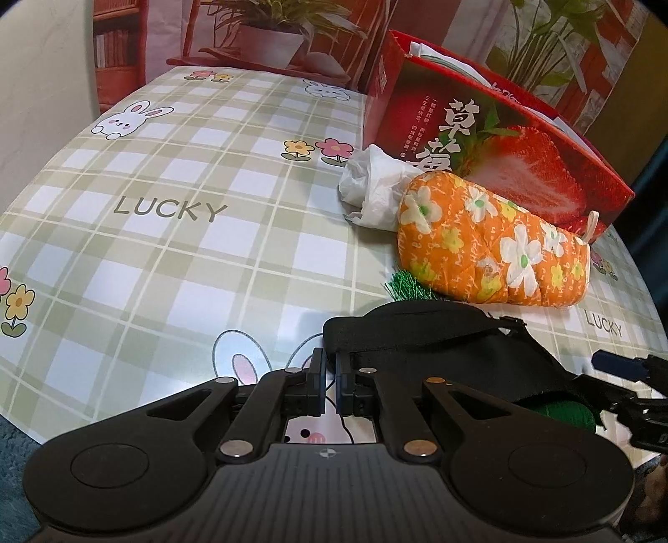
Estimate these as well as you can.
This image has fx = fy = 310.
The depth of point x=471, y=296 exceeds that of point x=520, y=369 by 3.8 cm.
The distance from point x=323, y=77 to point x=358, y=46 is 9.9 cm.
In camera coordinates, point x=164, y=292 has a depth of 16.5 cm.
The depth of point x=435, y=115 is 21.5 cm.
